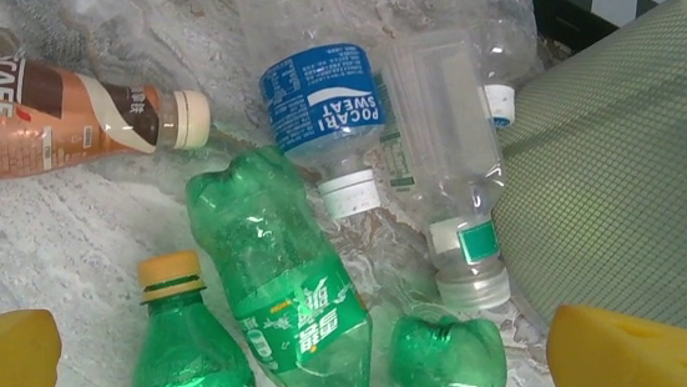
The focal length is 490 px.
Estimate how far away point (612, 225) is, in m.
0.230
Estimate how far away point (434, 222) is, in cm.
28.2
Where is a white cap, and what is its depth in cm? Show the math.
Pixel: (353, 194)
Edge pixels: (325, 202), (375, 187)
Apparent size = sqrt((375 - 325)**2 + (202 - 187)**2) = 52 px
Real size ~ 2.8 cm
Depth = focal length * real size / apparent size = 490 * 2.8 / 52 = 26.4 cm
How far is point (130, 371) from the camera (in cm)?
25.0
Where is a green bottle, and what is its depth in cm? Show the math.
Pixel: (301, 313)
Edge pixels: (246, 335), (351, 282)
Apparent size = sqrt((351 - 246)**2 + (335 - 282)**2) = 118 px
Real size ~ 5.6 cm
Depth = focal length * real size / apparent size = 490 * 5.6 / 118 = 23.3 cm
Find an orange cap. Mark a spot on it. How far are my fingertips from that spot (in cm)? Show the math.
Where the fingertips would meet: at (300, 336), depth ~ 9.3 cm
Orange cap: at (176, 269), depth ~ 22.9 cm
Ahead = object depth - fingertip depth = 22.9 - 9.3 = 13.6 cm
Right of the fingertips ~ -5.6 cm
Down from the fingertips ~ 2.0 cm
Distance = sqrt(ahead**2 + right**2 + down**2) = sqrt(13.6**2 + (-5.6)**2 + 2.0**2) = 14.8 cm
